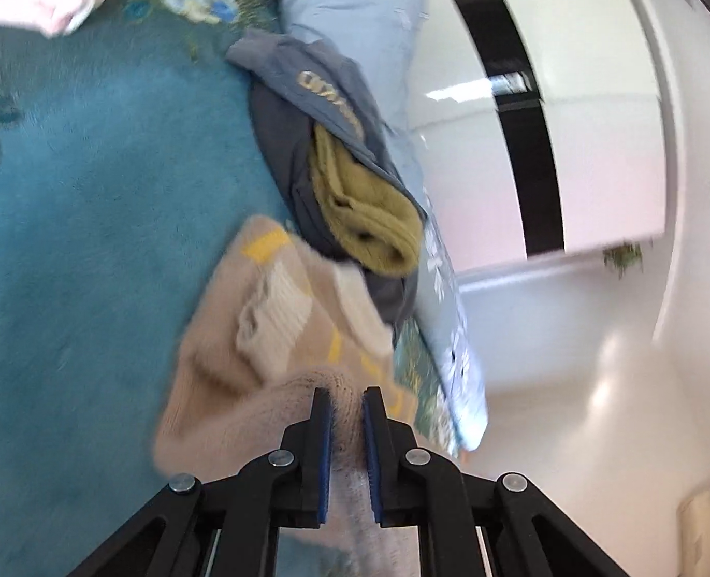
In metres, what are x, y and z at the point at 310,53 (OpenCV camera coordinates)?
(-0.053, -0.302, 0.324)

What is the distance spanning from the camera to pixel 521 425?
215.8 cm

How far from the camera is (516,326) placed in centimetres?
298.5

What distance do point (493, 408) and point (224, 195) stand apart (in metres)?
2.766

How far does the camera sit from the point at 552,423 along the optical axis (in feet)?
6.659

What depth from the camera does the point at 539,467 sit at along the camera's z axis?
5.906ft

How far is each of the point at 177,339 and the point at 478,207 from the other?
1909mm

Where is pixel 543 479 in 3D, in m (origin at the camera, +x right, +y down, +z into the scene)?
(1.406, 1.355, 1.717)

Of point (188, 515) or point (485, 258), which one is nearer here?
point (188, 515)

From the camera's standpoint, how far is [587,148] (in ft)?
4.489

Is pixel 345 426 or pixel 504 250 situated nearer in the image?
pixel 345 426

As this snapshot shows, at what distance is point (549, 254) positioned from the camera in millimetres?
1843

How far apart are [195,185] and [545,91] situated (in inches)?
73.26

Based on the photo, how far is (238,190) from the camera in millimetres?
255

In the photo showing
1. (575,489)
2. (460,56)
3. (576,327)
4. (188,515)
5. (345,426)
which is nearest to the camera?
(188,515)

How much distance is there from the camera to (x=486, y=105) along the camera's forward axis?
140.9 centimetres

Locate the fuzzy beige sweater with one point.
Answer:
(250, 332)

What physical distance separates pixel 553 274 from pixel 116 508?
4000 millimetres
